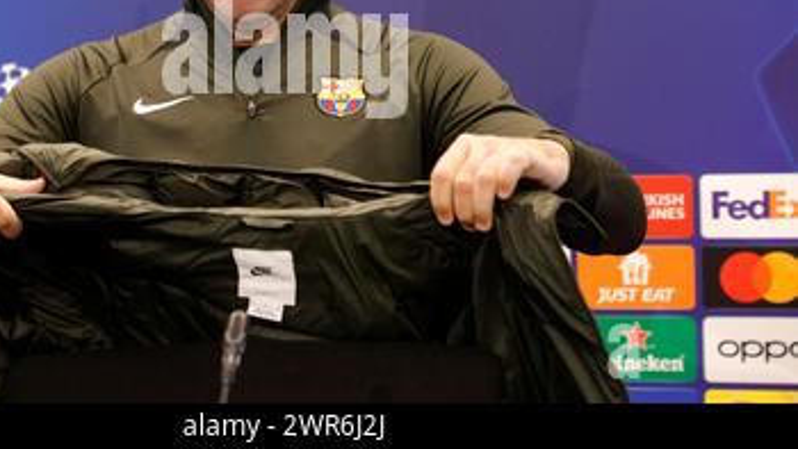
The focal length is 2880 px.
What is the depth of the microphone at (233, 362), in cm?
220.2
